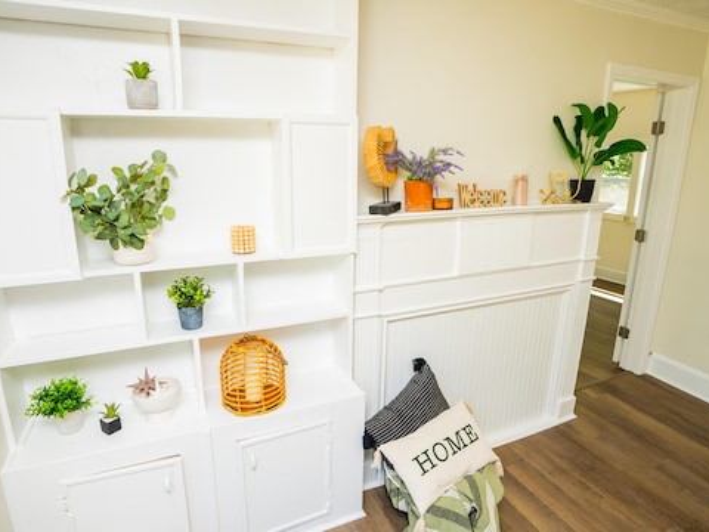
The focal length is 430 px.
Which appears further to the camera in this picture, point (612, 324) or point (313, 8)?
point (612, 324)

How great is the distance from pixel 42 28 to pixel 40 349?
105 centimetres

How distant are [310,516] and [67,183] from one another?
63.2 inches

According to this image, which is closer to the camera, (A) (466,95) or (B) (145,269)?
(B) (145,269)

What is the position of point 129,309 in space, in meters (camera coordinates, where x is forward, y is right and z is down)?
(1.64, -0.87, 0.17)

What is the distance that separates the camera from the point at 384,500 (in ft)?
6.85

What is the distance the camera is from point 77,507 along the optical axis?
1439 mm

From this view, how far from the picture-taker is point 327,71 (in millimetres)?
1749

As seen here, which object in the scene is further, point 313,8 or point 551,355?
point 551,355

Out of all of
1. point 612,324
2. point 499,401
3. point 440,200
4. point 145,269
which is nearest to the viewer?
point 145,269

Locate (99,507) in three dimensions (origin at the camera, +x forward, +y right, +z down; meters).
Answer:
(1.47, -0.88, 0.84)

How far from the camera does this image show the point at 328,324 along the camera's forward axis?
201 cm

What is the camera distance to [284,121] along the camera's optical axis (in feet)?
4.94

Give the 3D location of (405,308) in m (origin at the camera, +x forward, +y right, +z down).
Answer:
(2.05, 0.24, 0.20)

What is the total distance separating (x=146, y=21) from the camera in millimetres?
1340

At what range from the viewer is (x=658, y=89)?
3.01m

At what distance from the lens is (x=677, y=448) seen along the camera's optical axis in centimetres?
254

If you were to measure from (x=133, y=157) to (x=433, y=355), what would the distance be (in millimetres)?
1628

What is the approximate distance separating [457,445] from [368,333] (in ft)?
2.08

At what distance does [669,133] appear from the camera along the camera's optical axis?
303cm

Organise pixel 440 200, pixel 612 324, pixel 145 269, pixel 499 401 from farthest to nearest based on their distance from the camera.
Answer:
pixel 612 324
pixel 499 401
pixel 440 200
pixel 145 269

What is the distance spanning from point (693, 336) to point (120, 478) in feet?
12.0

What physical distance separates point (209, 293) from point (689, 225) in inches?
130
